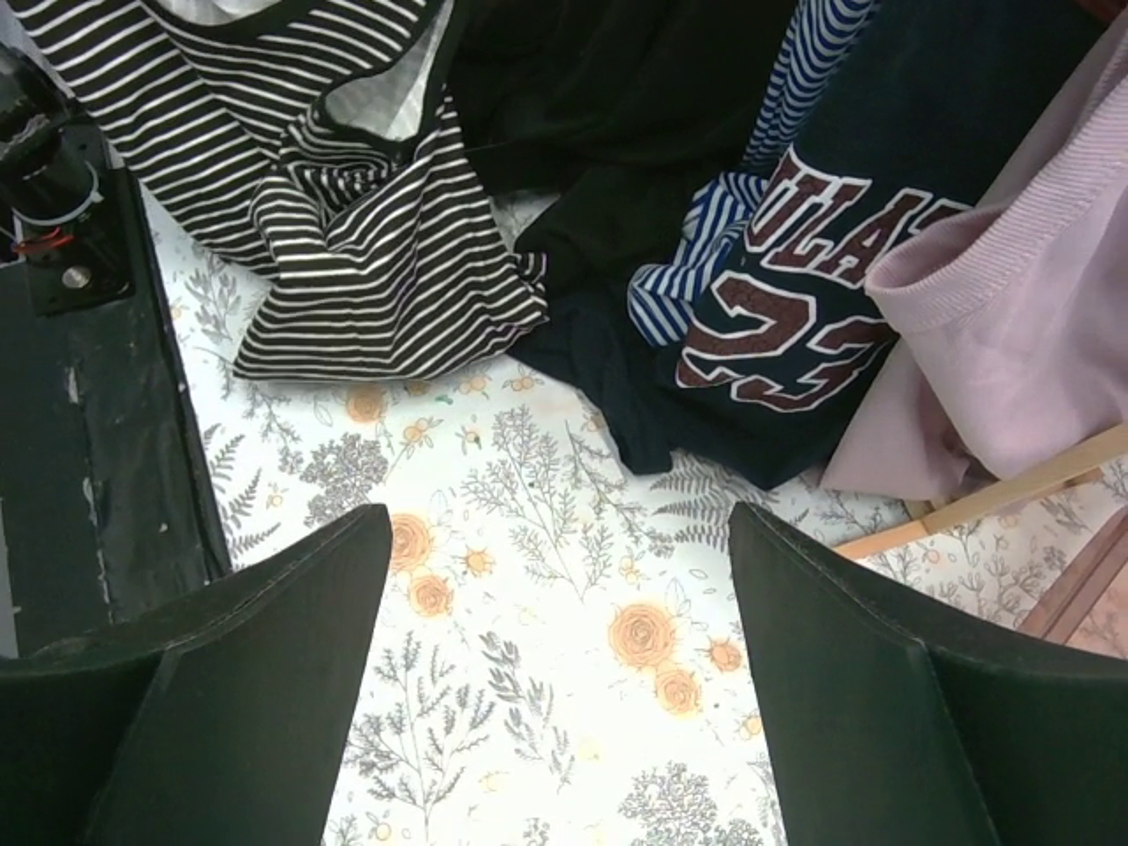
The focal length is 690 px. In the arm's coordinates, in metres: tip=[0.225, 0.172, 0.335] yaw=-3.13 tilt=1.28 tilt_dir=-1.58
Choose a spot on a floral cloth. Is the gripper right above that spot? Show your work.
Floral cloth: at (557, 695)
Going straight down, the gripper lands at: (531, 657)
Gap right in the picture: about 0.018 m
Gap up in the picture: about -0.023 m
Picture right, in the arm's axes = (cos(yaw), sin(yaw)) = (cos(-3.13), sin(-3.13)) = (-1.000, -0.012)
Picture up, in the arm's axes = (-sin(yaw), cos(yaw)) = (0.012, -1.000)
Move = gap right * picture right + gap up * picture up = 0.018 * (-1.000, -0.012) + (-0.023) * (0.012, -1.000) = (-0.018, 0.023) m
Goal = tip + move = (0.225, 0.172) + (-0.018, 0.023) = (0.207, 0.195) m
Distance to move = sqrt((-0.018)^2 + 0.023^2) = 0.029 m
Lined up (within 0.02 m)? 0.029 >= 0.02, so no
